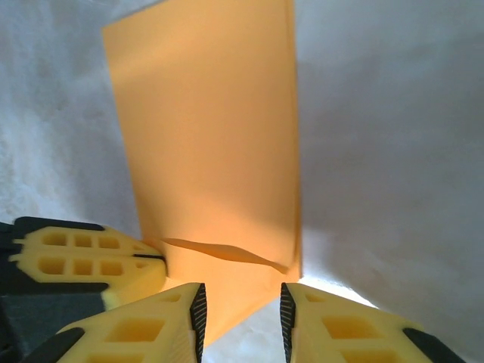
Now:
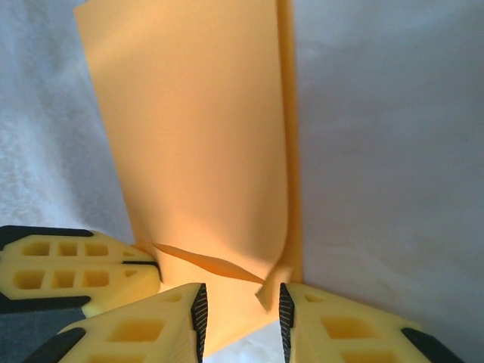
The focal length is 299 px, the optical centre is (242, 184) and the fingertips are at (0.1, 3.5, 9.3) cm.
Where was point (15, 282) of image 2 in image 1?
[40, 267]
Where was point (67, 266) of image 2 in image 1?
[84, 256]
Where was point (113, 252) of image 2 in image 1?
[124, 246]
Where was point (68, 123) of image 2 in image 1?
[83, 124]
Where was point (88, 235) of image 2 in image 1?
[100, 229]
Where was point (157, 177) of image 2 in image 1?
[171, 176]
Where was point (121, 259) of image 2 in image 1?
[132, 253]
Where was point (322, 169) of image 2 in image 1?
[325, 171]
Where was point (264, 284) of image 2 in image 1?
[269, 265]
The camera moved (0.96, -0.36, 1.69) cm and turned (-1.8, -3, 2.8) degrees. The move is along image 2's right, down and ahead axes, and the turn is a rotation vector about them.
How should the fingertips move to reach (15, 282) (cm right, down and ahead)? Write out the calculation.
In image 1: (40, 267)
Lens distortion: small
Corrected for the turn = (40, 267) rotated by (1.8, 3, -2.8) degrees = (67, 263)
Disparity in x = 67 - 15 = 52 px
Pixels from centre = 67 - 242 = -175 px
Depth = (focal length · move right - pixels from centre · move ahead) / disparity = (299 · 0.96 - (-175) · 1.69) / 52 = (287.04 - (-295.75)) / 52 = 582.79 / 52 = 11.2 cm
Right of the camera = (x - centre x) · depth / focal length = (15 - 242) · 11.2 / 299 = -8.5 cm
Down from the camera = (y - centre y) · depth / focal length = (282 - 184) · 11.2 / 299 = 3.7 cm
Offset = (right, down, depth) - fingertips = (-8.5, 3.7, 11.2) - (0.1, 3.5, 9.3) = (-8.6, 0.2, 1.9) cm
Between the fingers? no
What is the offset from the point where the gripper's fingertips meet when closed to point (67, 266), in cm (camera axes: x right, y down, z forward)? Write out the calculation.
In image 1: (84, 256)
Lens distortion: small
Corrected for the turn = (84, 256) rotated by (1.8, 3, -2.8) degrees = (108, 251)
Disparity in x = 108 - 67 = 41 px
Pixels from centre = 108 - 242 = -134 px
Depth = (focal length · move right - pixels from centre · move ahead) / disparity = (299 · 0.96 - (-134) · 1.69) / 41 = (287.04 - (-226.46)) / 41 = 513.5 / 41 = 12.5 cm
Right of the camera = (x - centre x) · depth / focal length = (67 - 242) · 12.5 / 299 = -7.3 cm
Down from the camera = (y - centre y) · depth / focal length = (266 - 184) · 12.5 / 299 = 3.4 cm
Offset = (right, down, depth) - fingertips = (-7.3, 3.4, 12.5) - (0.1, 3.5, 9.3) = (-7.4, -0.1, 3.2) cm
Between the fingers? no
